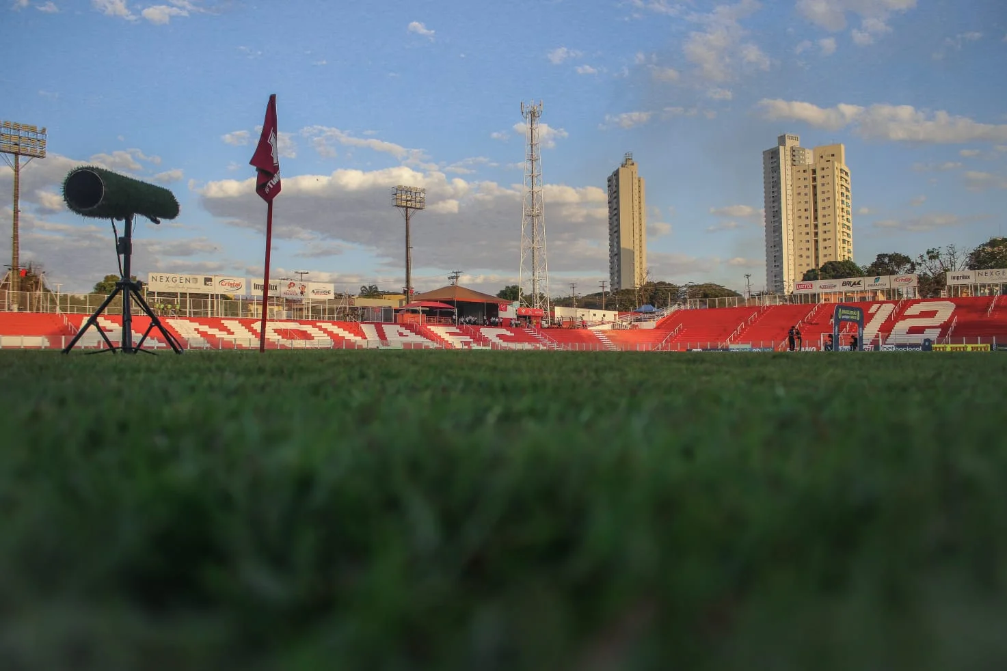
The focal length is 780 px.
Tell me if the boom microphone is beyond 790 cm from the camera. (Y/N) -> N
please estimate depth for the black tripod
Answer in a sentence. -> That's 465 cm.
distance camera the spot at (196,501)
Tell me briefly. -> Looks like 134 cm.
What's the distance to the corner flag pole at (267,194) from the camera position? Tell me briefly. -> 468 cm or so.
